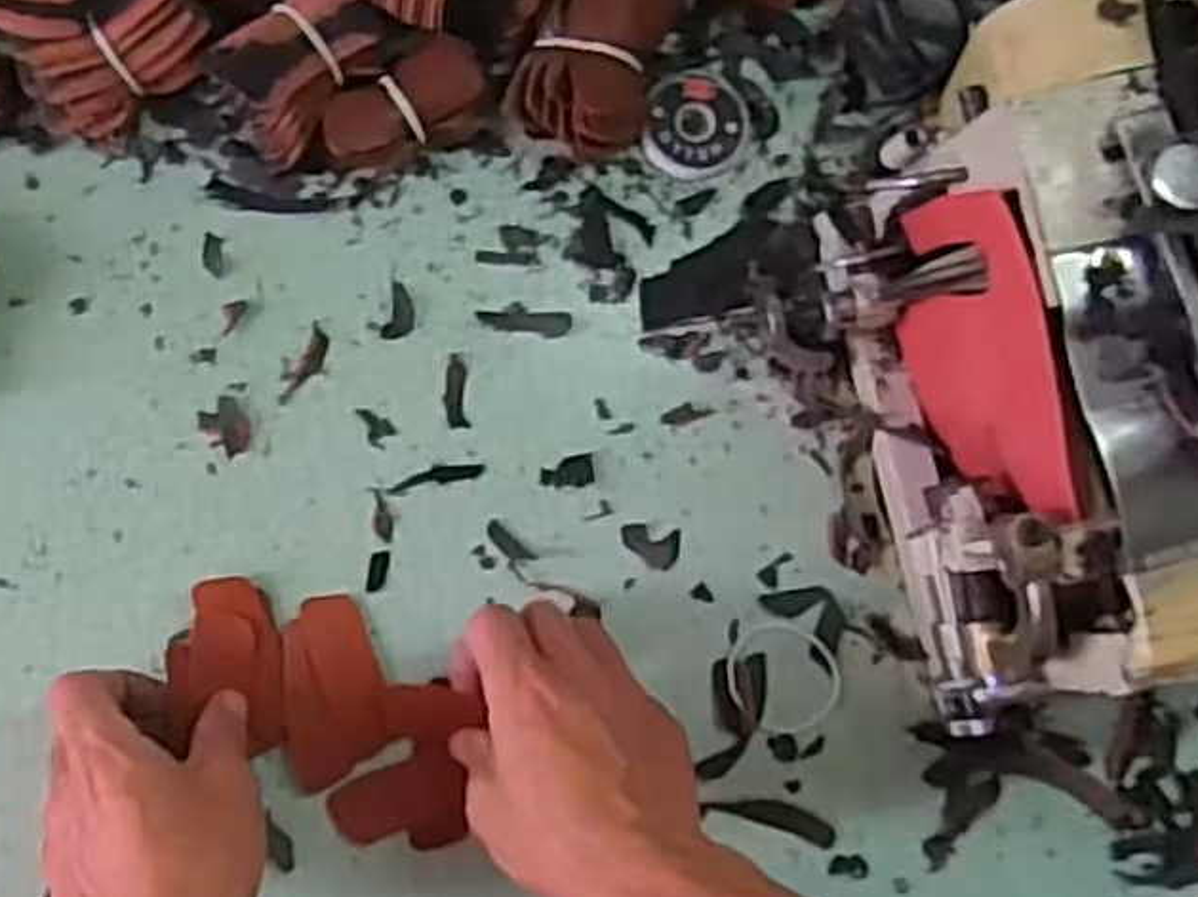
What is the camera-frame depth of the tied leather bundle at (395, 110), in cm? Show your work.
Edge pixels: (320, 141), (486, 74)
Actual size across the line of sight ~ 8.1 cm
Size in the image = sqrt((486 - 320)**2 + (141 - 74)**2) = 179 px
Focal length ~ 1250 px
Depth = focal length * actual size / size in the image = 1250 * 8.1 / 179 = 56.6 cm
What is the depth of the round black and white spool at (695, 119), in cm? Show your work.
Edge pixels: (694, 70), (694, 183)
Actual size across the line of sight ~ 5.3 cm
Size in the image = 183 - 70 = 113 px
Depth = focal length * actual size / size in the image = 1250 * 5.3 / 113 = 58.6 cm
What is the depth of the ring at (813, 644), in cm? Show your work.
Edge pixels: (783, 619), (783, 737)
Actual size across the line of sight ~ 5.3 cm
Size in the image = 737 - 619 = 118 px
Depth = focal length * actual size / size in the image = 1250 * 5.3 / 118 = 56.1 cm
